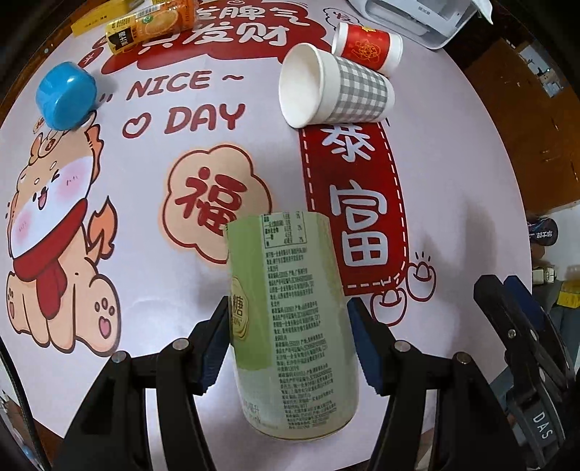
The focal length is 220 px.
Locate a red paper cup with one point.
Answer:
(367, 45)

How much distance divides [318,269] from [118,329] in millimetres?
150

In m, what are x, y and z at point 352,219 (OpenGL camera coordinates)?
(0.050, 0.021, -0.170)

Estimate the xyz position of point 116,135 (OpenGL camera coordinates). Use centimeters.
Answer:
(-15.5, 10.0, -13.8)

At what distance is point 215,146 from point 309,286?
13.5cm

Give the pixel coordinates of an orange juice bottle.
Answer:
(149, 25)

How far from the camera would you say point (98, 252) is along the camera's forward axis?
0.124 metres

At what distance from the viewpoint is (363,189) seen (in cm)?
17.7

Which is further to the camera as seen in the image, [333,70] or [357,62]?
[357,62]

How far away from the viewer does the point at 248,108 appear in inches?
6.58

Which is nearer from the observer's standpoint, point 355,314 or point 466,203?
point 355,314

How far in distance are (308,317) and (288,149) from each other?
0.137 meters

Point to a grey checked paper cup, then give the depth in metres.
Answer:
[333, 87], 0.120 metres

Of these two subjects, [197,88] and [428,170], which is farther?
[428,170]

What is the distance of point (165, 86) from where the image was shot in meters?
0.154

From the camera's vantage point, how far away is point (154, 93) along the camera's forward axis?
0.496 ft

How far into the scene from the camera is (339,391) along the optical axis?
0.257ft

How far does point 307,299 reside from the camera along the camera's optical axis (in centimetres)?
8.1

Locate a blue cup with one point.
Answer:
(66, 96)

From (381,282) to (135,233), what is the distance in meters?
0.193

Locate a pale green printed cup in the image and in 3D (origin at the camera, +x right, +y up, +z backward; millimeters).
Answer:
[293, 326], at (2, -30, -78)

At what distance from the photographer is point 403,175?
0.626ft
